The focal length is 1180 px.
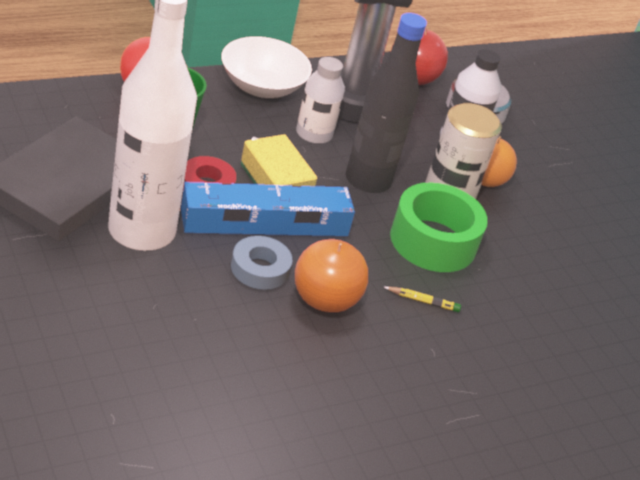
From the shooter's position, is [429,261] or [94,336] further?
[429,261]

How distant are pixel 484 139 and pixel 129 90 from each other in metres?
0.436

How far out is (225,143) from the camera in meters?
1.476

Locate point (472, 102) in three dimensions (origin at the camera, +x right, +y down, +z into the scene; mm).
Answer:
(196, -176, 1511)

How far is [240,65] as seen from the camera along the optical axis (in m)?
1.593

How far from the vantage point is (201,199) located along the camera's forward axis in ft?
4.350

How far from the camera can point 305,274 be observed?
4.098 feet

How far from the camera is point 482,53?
1.498 metres

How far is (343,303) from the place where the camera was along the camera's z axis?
125.3 centimetres

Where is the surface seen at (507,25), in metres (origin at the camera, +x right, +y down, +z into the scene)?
(0.495, -0.566, 3.108)

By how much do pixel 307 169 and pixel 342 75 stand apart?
0.663 feet

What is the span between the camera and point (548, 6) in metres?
3.232

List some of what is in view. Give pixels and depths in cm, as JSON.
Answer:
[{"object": "bottle", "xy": [321, 102], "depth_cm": 147.2}]

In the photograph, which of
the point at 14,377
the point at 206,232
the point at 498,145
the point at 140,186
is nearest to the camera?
the point at 14,377

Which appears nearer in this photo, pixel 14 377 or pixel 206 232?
pixel 14 377

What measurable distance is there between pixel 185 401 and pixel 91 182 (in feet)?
1.019

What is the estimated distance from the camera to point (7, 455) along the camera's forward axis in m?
1.069

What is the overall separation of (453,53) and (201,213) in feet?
1.940
